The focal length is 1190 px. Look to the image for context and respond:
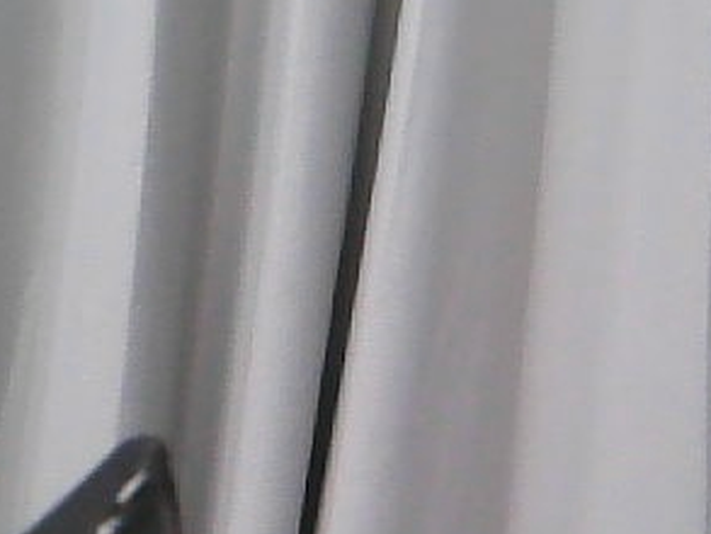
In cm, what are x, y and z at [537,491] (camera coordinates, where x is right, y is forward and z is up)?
(10.4, 68.8, -12.8)

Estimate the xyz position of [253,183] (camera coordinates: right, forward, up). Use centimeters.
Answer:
(-5.9, 69.2, 4.8)

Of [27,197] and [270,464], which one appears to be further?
[27,197]

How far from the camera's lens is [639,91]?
2.219 feet

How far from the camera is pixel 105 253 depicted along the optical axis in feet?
2.195

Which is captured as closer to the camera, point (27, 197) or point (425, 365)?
point (425, 365)

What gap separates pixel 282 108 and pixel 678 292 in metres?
0.245

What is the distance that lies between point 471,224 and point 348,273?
0.078 meters

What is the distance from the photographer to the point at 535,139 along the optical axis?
0.699m

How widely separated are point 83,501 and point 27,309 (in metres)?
0.641

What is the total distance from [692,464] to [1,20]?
18.28 inches

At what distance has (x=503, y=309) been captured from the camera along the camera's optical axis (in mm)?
686

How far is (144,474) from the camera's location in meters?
0.105

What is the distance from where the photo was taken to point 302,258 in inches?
26.28

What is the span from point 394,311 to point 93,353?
0.165 metres

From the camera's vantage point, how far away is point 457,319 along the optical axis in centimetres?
67.6

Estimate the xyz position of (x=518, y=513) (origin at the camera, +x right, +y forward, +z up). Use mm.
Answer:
(93, 692, -141)

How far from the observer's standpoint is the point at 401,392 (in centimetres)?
65.9

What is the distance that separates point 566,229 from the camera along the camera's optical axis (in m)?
0.686

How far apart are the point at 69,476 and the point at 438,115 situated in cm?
28.0
